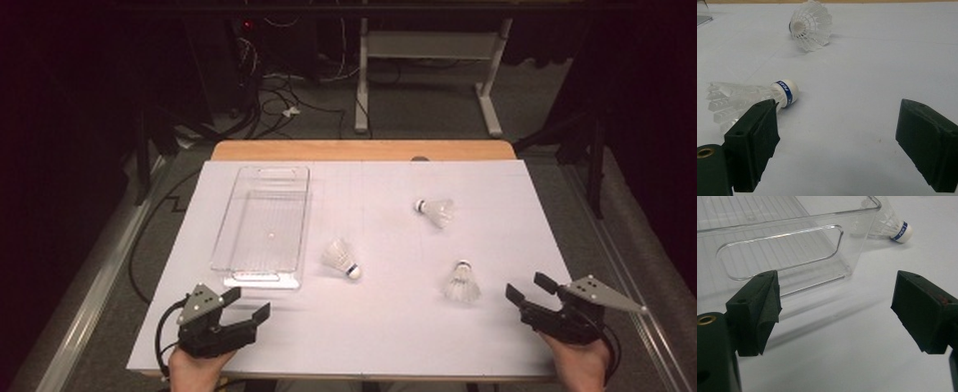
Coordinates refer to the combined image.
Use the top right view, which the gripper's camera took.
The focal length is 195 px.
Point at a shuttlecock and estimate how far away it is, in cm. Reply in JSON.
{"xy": [746, 96], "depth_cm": 15.0}
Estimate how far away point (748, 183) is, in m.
0.070
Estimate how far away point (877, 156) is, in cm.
14.8
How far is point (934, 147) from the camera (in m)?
0.072
